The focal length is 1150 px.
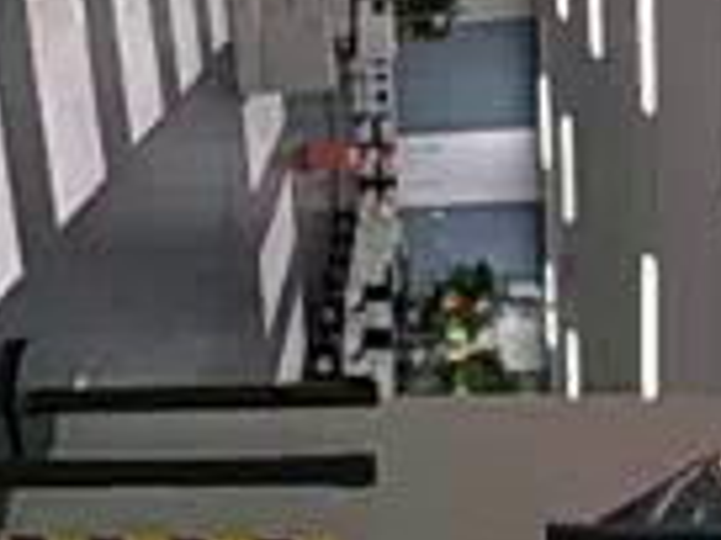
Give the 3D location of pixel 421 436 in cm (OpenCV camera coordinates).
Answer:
(13.6, 41.5, 301.9)

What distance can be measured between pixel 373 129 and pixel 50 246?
9678 millimetres

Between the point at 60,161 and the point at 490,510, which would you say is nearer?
the point at 490,510

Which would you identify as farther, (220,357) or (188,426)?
(220,357)

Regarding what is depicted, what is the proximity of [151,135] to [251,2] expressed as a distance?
8.257 feet

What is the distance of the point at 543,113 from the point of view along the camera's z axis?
12341mm

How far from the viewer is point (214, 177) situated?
5.69 m

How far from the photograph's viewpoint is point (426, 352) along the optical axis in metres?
10.87

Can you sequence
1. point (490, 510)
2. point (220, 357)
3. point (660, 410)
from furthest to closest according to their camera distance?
point (220, 357) > point (660, 410) > point (490, 510)

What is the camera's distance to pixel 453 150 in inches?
495.76

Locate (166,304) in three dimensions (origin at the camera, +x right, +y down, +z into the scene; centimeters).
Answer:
(-77.1, 13.8, 452.9)

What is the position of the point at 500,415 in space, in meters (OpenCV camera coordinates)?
(0.339, 0.367, 3.113)

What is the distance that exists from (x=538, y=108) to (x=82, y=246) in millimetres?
9416

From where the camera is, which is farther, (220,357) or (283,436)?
(220,357)

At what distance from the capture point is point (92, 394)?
2829 mm

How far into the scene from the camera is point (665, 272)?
8398 mm

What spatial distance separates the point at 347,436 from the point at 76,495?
743 mm

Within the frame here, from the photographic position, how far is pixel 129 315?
396.3 cm

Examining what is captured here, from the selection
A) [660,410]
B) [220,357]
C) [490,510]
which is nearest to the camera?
[490,510]

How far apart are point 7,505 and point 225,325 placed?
3.17 metres

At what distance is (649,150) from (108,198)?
5.66 metres

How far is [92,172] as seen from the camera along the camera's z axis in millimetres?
3559

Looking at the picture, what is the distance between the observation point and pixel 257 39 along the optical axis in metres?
6.62
